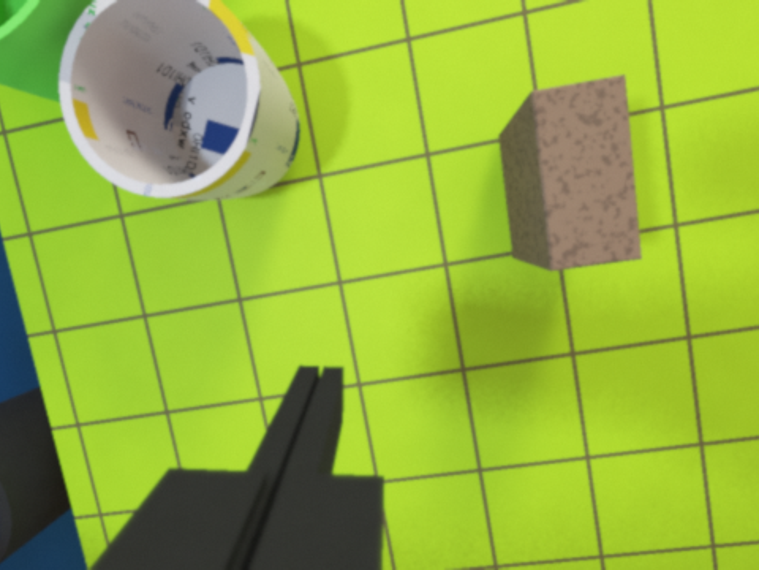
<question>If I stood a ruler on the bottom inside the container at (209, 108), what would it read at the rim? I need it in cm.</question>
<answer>6.4 cm</answer>
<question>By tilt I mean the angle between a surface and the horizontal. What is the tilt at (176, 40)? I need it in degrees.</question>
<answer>86 deg</answer>
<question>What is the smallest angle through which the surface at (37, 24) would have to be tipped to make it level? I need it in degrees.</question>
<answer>90 deg</answer>
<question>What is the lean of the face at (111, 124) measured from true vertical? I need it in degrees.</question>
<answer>2 deg</answer>
